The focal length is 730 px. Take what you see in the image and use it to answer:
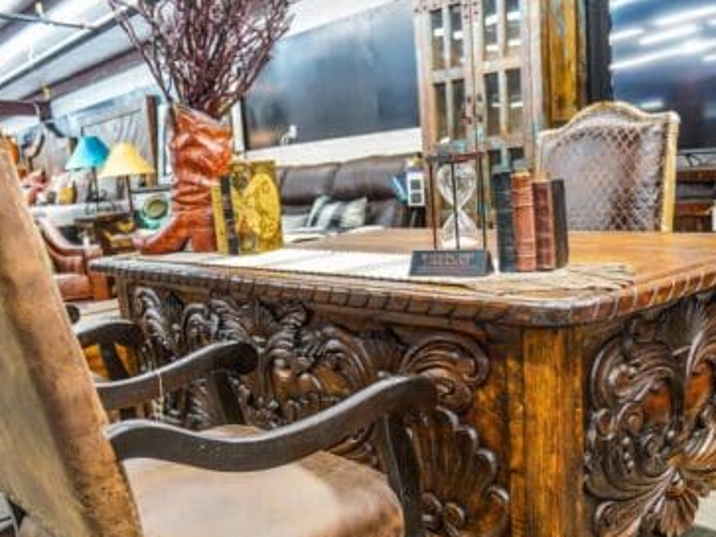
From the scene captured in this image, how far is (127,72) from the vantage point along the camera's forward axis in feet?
32.3

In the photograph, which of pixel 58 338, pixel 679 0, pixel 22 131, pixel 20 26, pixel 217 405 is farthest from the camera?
pixel 22 131

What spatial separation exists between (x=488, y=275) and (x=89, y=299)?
14.4 ft

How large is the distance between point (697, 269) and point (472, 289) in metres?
0.43

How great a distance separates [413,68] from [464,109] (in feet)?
3.42

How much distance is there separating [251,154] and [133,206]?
143cm

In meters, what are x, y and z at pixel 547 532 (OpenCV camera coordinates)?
(0.33, 0.46, 1.24)

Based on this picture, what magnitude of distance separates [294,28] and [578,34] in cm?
306

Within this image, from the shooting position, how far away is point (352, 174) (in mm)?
5742

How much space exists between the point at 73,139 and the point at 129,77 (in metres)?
2.03

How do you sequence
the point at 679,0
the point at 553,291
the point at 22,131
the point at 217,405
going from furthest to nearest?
the point at 22,131
the point at 679,0
the point at 217,405
the point at 553,291

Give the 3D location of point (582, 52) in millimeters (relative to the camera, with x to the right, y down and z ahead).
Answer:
(1338, -1254, 4604)

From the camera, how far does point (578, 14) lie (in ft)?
15.0

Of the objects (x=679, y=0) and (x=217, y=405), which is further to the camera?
(x=679, y=0)

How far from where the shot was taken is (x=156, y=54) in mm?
2118

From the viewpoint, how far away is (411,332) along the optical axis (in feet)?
4.69

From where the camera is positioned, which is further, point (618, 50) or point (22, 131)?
point (22, 131)

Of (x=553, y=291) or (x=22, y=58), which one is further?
(x=22, y=58)

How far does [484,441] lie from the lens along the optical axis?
1323 millimetres

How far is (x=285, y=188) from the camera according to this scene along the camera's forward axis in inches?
256

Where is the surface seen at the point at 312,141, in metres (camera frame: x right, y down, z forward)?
(-0.41, -1.11, 6.84)

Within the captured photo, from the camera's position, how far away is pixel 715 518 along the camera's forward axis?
2.03 metres

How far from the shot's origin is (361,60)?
617 cm
